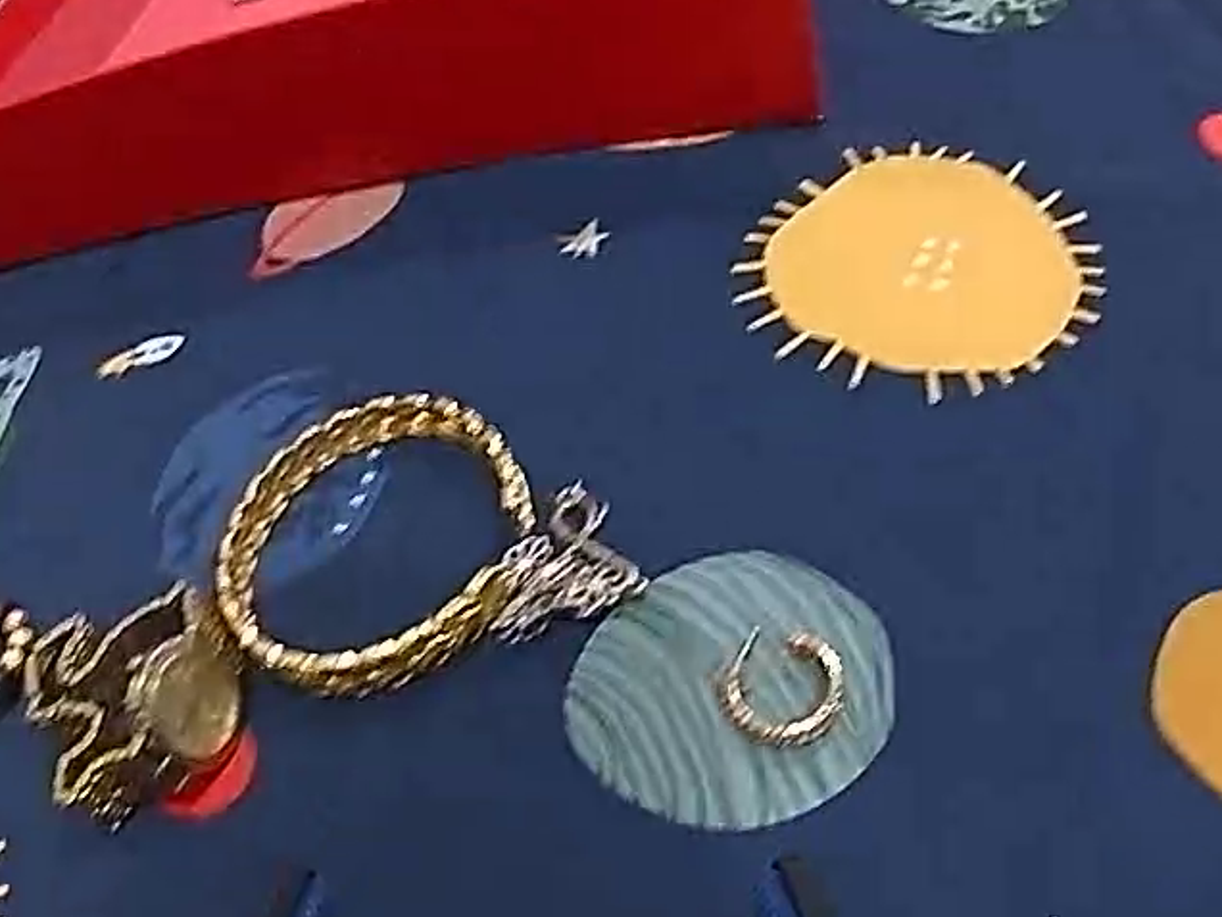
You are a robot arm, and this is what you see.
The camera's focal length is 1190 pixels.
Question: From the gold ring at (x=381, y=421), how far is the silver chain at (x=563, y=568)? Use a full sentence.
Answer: As the crow flies, the gold ring at (x=381, y=421) to the silver chain at (x=563, y=568) is 5.3 cm.

